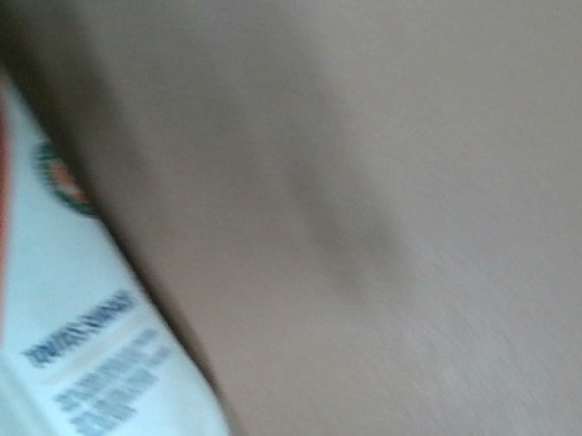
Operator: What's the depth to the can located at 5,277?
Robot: About 20.1 cm.
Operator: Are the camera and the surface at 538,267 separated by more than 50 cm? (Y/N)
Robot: N.
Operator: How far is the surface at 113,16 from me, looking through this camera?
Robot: About 24.3 cm.
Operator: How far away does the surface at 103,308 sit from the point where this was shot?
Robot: About 21.9 cm.
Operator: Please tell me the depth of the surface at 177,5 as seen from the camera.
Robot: About 24.2 cm.
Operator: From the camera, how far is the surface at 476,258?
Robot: About 24.5 cm.
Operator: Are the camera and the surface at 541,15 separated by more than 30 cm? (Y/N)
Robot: N.
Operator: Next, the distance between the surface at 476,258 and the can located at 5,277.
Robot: About 17.2 cm.
